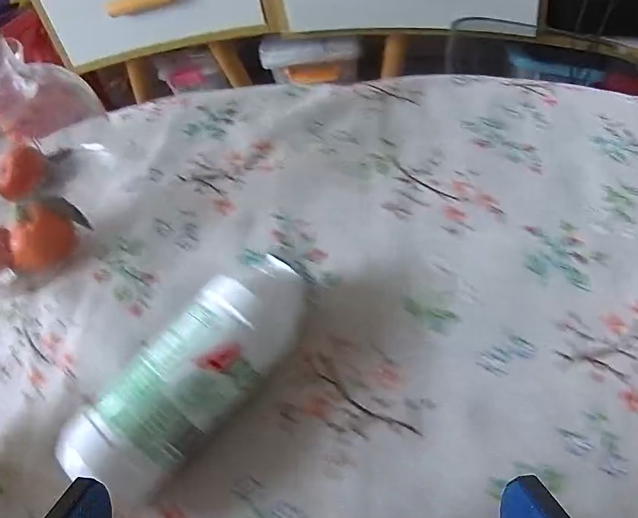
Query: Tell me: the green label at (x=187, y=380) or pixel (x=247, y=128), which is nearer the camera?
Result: Pretty sure it's the green label at (x=187, y=380).
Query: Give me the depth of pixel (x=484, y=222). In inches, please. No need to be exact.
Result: Roughly 8 inches.
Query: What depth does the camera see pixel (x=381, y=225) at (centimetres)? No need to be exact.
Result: Looks like 22 centimetres.
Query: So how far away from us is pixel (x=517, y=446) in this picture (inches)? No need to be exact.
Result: Depth: 6 inches.
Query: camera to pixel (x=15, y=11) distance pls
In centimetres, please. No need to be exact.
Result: Roughly 66 centimetres from the viewpoint.
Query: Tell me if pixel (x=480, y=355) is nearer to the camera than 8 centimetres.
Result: nope
